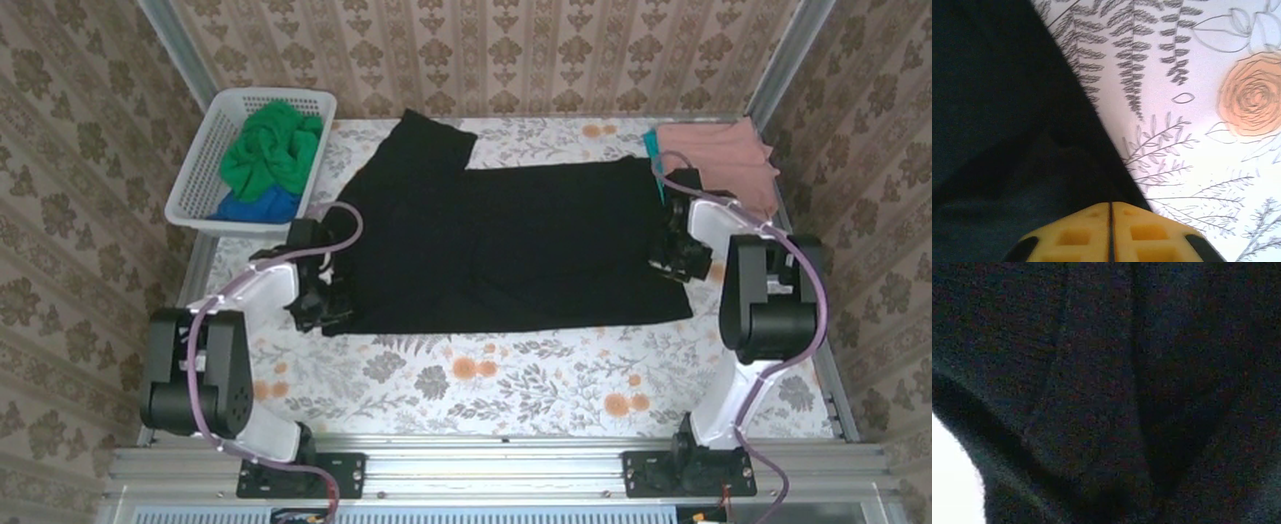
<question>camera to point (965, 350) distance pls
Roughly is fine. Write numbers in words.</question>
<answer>eight centimetres</answer>
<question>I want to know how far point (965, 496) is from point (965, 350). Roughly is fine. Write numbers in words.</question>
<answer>three centimetres</answer>
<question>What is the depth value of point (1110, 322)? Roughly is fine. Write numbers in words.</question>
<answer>eight centimetres</answer>
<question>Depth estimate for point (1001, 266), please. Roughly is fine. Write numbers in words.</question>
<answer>eight centimetres</answer>
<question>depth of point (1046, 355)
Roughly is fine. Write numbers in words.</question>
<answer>eight centimetres</answer>
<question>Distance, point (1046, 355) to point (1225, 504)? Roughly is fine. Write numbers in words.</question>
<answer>four centimetres</answer>
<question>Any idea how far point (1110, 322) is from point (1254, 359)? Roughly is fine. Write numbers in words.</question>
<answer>three centimetres</answer>
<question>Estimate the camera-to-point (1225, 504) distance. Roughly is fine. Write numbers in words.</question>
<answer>nine centimetres</answer>
